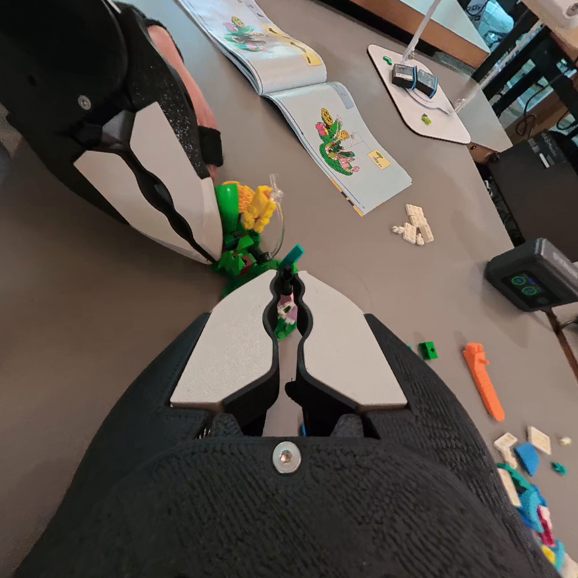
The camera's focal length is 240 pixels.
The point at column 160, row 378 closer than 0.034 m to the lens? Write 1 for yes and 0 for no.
0
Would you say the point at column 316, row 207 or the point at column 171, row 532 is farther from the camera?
The point at column 316, row 207 is further.
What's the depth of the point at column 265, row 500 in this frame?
0.044 m or so.
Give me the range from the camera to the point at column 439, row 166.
Maybe 0.384 m.
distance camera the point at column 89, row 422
About 0.137 m from the camera.
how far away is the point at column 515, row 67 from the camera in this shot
It's about 1.455 m away.
